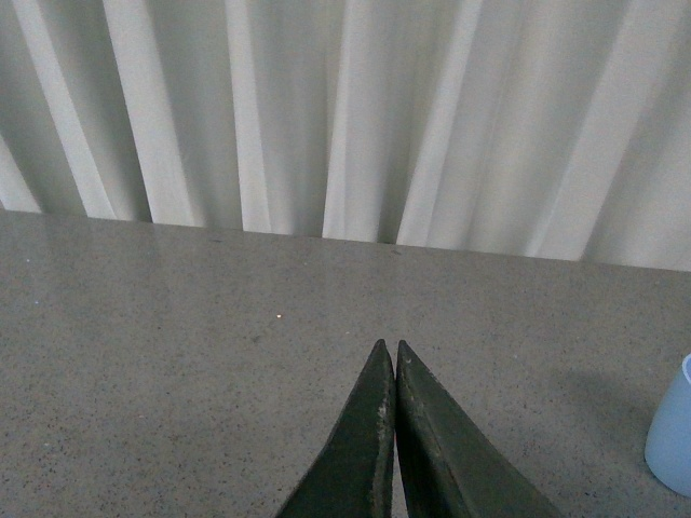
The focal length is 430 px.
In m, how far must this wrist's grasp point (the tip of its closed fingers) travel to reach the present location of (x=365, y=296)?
0.46

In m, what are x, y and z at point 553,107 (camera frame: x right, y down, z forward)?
(0.263, -0.200, 0.541)

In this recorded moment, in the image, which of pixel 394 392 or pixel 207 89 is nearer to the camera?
pixel 394 392

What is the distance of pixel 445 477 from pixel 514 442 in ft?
1.20

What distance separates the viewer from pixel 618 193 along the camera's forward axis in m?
0.60

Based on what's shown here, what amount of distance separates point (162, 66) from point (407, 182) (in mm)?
368

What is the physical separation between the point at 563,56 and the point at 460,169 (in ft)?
0.58

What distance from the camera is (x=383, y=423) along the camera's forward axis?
7.2 centimetres

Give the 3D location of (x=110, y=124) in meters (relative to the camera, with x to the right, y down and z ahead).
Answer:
(-0.357, -0.214, 0.651)

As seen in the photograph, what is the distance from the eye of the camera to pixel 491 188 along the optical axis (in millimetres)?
615

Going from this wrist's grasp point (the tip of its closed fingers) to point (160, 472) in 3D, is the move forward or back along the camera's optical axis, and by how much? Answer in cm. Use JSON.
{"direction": "forward", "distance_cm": 24.2}

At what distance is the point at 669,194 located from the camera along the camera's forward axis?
1.873ft

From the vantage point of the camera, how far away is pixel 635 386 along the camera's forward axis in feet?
1.43

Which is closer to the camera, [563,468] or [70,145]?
[563,468]

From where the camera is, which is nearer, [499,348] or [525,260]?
[499,348]

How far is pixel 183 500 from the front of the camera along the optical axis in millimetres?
325

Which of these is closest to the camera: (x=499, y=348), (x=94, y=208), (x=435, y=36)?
(x=499, y=348)

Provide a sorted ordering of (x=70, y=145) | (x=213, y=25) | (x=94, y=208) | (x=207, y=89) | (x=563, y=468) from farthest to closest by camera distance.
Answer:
(x=94, y=208) → (x=70, y=145) → (x=207, y=89) → (x=213, y=25) → (x=563, y=468)

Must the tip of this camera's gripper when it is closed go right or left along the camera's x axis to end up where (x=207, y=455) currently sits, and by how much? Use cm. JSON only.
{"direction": "left", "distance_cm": 12.3}

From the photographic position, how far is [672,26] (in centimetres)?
46.7

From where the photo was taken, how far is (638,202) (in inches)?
23.42

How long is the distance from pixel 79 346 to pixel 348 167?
38.8 cm

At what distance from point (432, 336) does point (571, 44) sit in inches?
14.84

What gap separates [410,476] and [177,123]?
630 millimetres

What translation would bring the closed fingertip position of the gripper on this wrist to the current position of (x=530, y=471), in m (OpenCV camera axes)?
(0.145, 0.149, 0.253)

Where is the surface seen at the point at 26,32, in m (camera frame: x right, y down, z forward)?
(-0.419, -0.306, 0.563)

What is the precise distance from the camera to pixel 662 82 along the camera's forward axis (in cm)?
50.8
